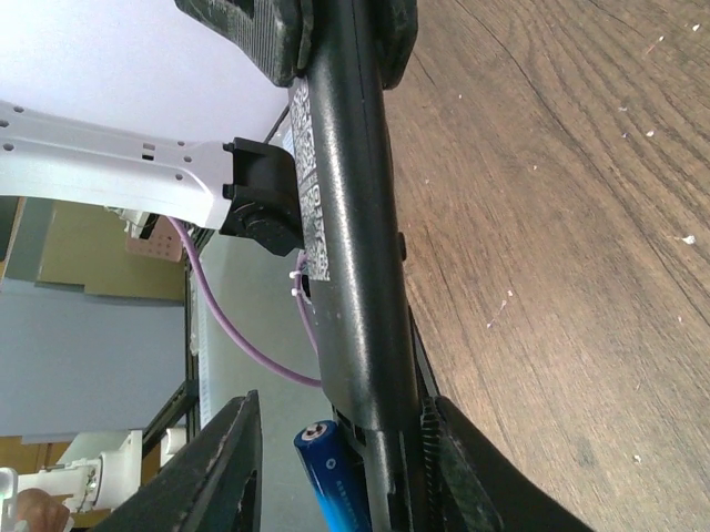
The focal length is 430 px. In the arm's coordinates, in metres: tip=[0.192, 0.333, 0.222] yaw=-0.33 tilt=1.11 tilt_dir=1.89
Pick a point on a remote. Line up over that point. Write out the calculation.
Remote: pixel (350, 222)
Where the gripper would land: (360, 422)
Error right in the image ~ 0.025 m, after correcting for the viewing angle (in raw pixels, the point is left of the landing spot)
Error up in the image ~ 0.031 m
Image right, in the arm's axes = (cos(yaw), sin(yaw)) = (cos(-0.33), sin(-0.33)) = (0.946, -0.324)
Image up, in the arm's axes = (-sin(yaw), cos(yaw)) = (0.324, 0.946)
Move = error right * image right + error up * image up = 0.025 * (0.946, -0.324) + 0.031 * (0.324, 0.946) = (0.034, 0.021) m
Goal = tip + move = (0.192, 0.333) + (0.034, 0.021) = (0.226, 0.354) m
Distance to move = sqrt(0.034**2 + 0.021**2) = 0.040 m
Lined up before the move (within 0.02 m)? 0.040 >= 0.02, so no
